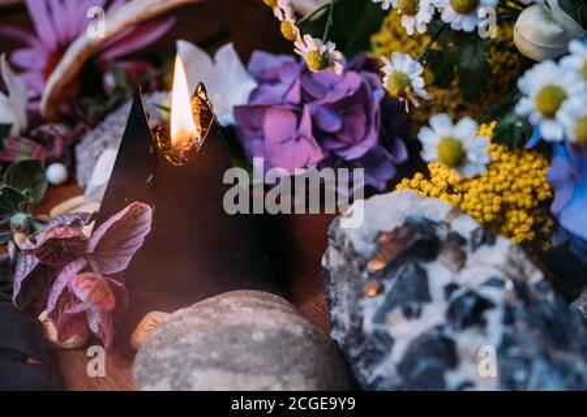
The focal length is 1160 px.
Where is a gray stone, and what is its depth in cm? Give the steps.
Location: (239, 348)
Endpoints: (140, 348), (335, 348)
Size in the image = 335 − 140 = 195 px
Physical size ≈ 5.4 cm
Distance from the camera = focal length × physical size / size in the image = 1160 × 5.4 / 195 = 32.1 cm
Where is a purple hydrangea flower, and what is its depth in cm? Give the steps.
Location: (322, 119)
Endpoints: (236, 107), (405, 136)
Size in the image = √((405 − 236)² + (136 − 107)²) = 171 px
Physical size ≈ 6.2 cm
Distance from the camera = focal length × physical size / size in the image = 1160 × 6.2 / 171 = 42.1 cm
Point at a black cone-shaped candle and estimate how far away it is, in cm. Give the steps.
Location: (183, 216)
Endpoints: (138, 94), (204, 297)
Size in the image = √((204 − 138)² + (297 − 94)²) = 213 px
Physical size ≈ 6.7 cm
Distance from the camera = focal length × physical size / size in the image = 1160 × 6.7 / 213 = 36.5 cm
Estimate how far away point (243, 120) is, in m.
0.424
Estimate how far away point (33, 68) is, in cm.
47.5
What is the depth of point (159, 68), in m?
0.516
